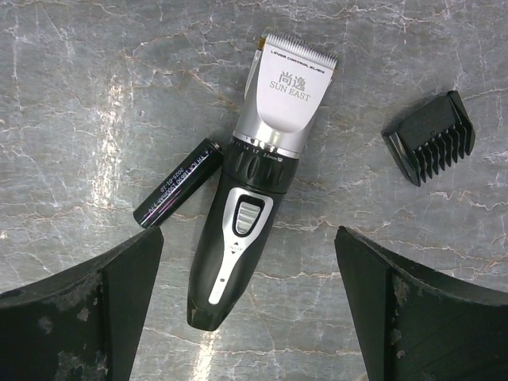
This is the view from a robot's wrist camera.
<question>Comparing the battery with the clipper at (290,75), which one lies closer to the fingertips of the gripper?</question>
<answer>the battery</answer>
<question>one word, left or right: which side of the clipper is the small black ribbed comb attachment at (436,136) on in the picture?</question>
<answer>right</answer>
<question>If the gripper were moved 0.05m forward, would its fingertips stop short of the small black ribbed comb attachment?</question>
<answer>yes</answer>
